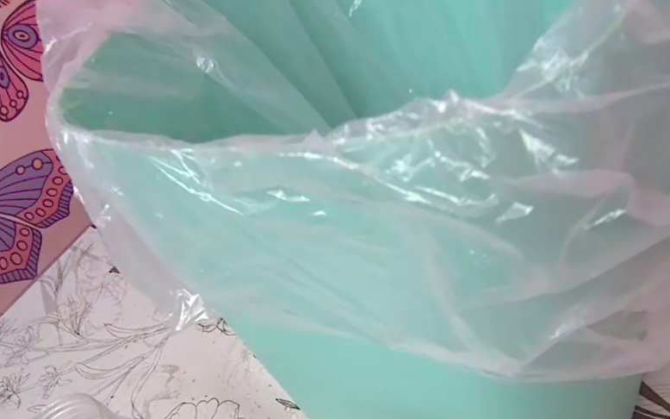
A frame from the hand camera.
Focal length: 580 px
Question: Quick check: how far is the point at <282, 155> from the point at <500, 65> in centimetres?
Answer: 23.3

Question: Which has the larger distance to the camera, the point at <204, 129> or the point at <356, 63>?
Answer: point at <356, 63>

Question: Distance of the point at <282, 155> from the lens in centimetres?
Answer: 13.6

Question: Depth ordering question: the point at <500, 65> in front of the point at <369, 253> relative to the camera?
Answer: nope

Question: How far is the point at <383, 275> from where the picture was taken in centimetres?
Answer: 15.2

